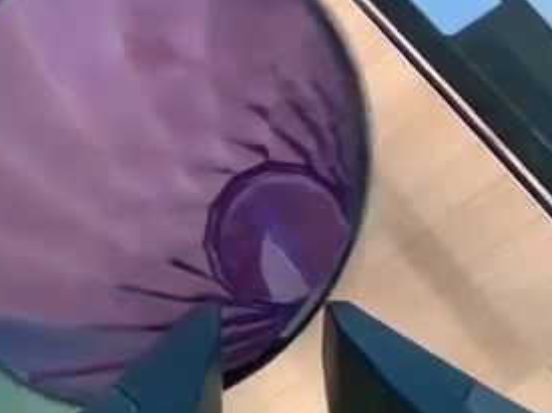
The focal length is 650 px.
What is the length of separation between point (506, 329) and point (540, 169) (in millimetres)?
59

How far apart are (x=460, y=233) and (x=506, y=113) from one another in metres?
0.048

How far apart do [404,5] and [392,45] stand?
0.094 feet

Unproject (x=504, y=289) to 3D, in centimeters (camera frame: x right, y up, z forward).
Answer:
(8.3, -3.1, 24.5)

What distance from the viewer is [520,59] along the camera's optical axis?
75.5 centimetres

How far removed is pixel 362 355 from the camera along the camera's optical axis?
0.085 meters

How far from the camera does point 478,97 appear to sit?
0.795 ft

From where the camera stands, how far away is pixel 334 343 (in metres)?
0.098

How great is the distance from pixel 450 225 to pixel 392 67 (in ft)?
0.234

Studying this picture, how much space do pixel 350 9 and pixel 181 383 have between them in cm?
24.4

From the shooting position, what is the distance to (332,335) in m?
0.099

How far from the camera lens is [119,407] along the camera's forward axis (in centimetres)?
6.6

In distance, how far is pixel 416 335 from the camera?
0.250 m

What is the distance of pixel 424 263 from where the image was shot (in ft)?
0.835

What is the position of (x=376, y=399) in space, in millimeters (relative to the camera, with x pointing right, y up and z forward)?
(12, -24, 80)

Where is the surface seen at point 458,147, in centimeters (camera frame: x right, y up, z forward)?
(7.1, 2.3, 26.2)

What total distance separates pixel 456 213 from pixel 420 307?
0.127 feet

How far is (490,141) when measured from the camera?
25.7cm
